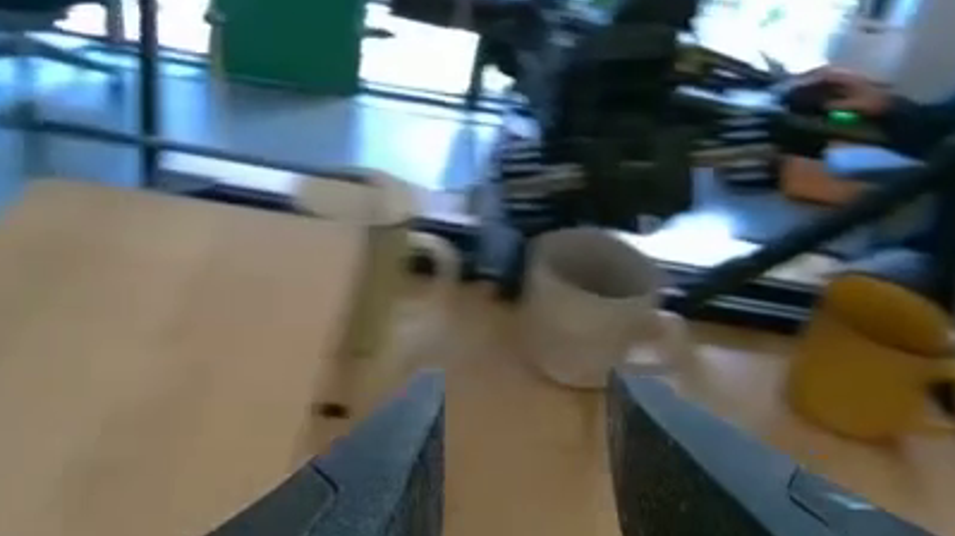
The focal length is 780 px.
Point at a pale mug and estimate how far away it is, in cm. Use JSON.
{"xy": [592, 314], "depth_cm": 57.2}
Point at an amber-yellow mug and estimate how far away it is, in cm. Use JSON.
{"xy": [872, 357], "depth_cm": 58.2}
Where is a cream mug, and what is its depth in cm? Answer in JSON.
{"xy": [374, 204], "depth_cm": 56.5}
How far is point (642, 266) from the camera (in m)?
0.61
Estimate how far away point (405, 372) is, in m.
0.60
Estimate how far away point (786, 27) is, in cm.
338.2
